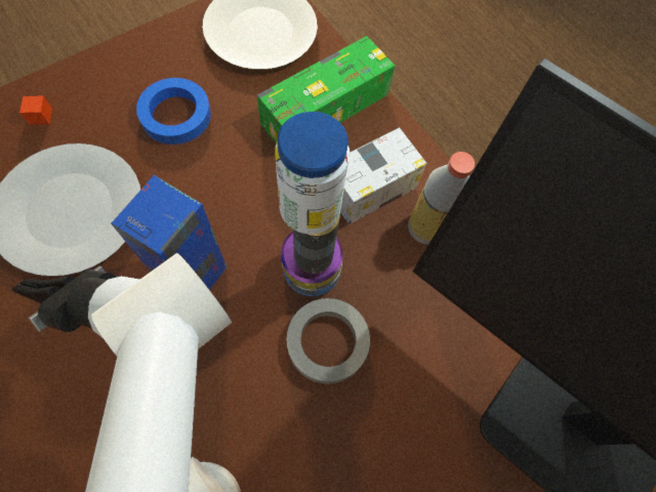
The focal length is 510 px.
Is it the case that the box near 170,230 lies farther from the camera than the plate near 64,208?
No.
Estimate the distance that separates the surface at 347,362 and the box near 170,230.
29.5 cm.
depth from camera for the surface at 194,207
56.0 cm.
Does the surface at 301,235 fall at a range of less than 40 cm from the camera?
No.
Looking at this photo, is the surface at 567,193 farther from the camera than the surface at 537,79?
Yes.
